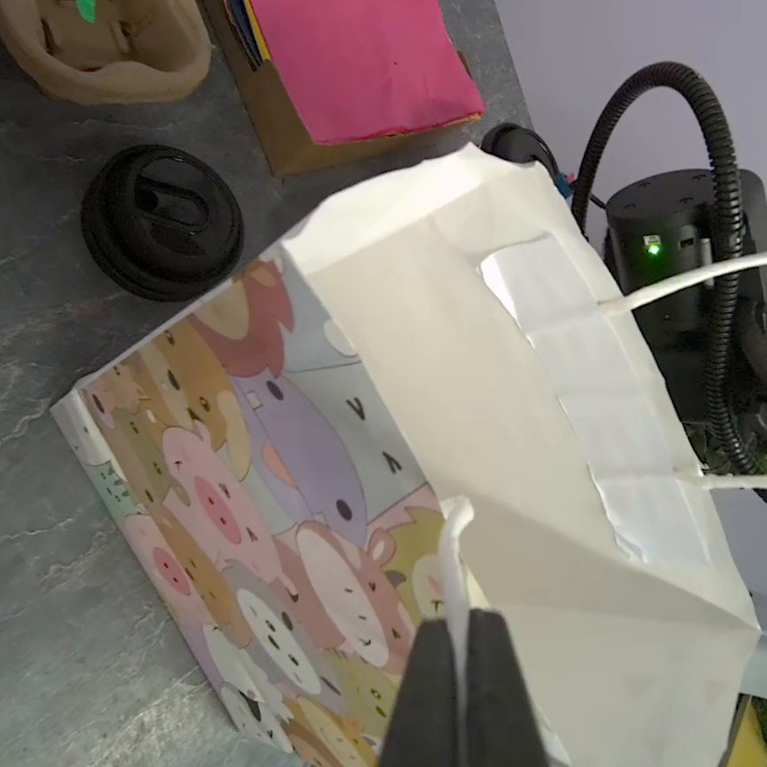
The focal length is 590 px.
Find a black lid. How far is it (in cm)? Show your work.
Pixel: (159, 209)
Edges: (117, 282), (207, 166)
Span in pixels = √((207 - 117)² + (282 - 166)²) = 147 px
True span ≈ 8.6 cm
Distance from the camera = focal length · true span / span in pixels = 590 · 8.6 / 147 = 34.5 cm
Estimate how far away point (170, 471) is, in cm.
25.3
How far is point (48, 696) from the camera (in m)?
0.292
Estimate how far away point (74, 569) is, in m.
0.310
